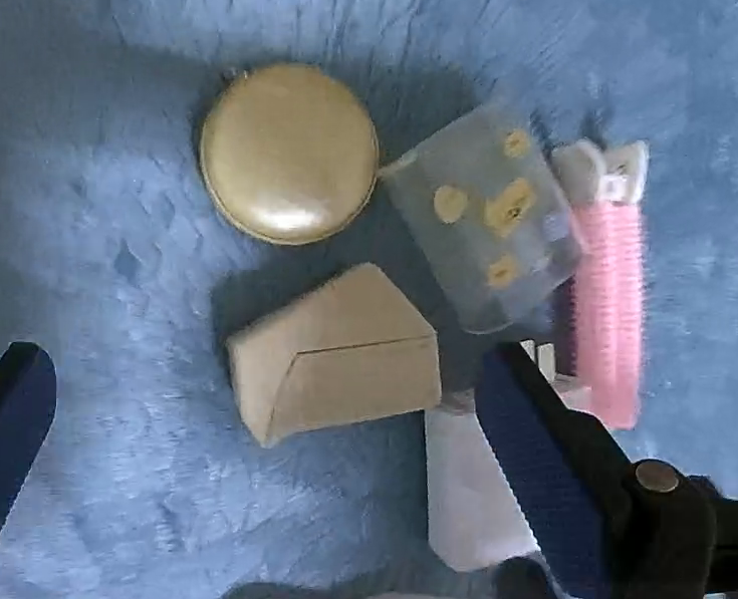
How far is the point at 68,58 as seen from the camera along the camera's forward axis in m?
0.165

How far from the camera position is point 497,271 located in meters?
0.184

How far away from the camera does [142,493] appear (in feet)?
0.597

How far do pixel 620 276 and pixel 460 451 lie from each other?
8.3 cm

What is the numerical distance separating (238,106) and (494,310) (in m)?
0.098

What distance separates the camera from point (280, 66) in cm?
17.5

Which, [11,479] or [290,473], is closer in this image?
[11,479]

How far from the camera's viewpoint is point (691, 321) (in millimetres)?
248

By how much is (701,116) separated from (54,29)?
0.267m

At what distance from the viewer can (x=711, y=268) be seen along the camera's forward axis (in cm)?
25.0

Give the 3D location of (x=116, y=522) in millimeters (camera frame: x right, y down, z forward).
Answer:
(-77, 76, 180)

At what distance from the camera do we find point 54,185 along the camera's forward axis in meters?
0.167

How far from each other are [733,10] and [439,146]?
8.36 inches

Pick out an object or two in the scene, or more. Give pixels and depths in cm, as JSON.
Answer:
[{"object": "tan angular box", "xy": [338, 369], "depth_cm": 17.5}, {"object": "round gold case", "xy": [288, 154], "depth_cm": 17.4}, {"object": "pink roller clip", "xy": [609, 289], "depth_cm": 20.7}, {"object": "white square block", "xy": [469, 480], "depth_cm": 18.7}]

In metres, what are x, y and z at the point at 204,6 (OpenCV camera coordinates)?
(-0.051, -0.094, 0.177)

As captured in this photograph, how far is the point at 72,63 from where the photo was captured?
16.6 cm

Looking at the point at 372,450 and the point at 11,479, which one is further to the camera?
the point at 372,450

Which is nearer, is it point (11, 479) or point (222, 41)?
point (11, 479)
